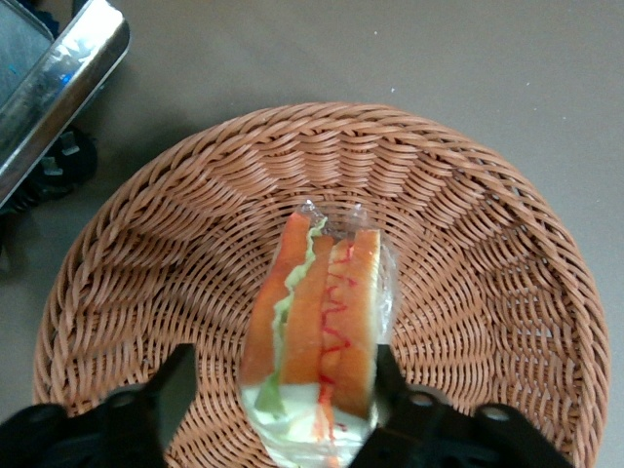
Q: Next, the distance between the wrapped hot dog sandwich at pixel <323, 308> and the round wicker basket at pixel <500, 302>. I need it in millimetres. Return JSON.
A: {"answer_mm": 143}
